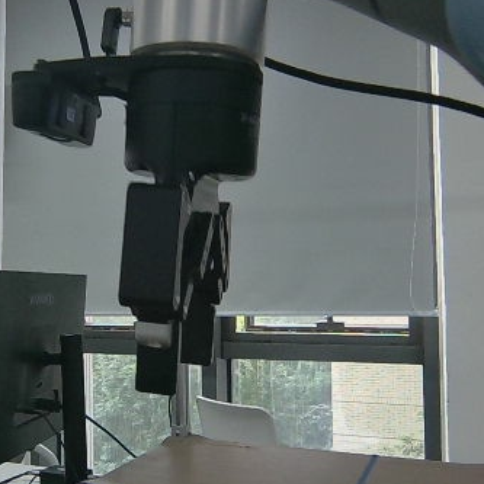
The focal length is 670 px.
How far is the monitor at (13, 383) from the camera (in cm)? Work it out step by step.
Real size: about 31.3 cm
Opposite edges: (13, 272), (13, 457)
Size in pixels = 457 - 272 = 185 px
Depth = focal length * real size / size in pixels = 670 * 31.3 / 185 = 113.4 cm
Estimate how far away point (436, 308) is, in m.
2.346
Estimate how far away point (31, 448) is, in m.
1.201
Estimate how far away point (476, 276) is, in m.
2.259
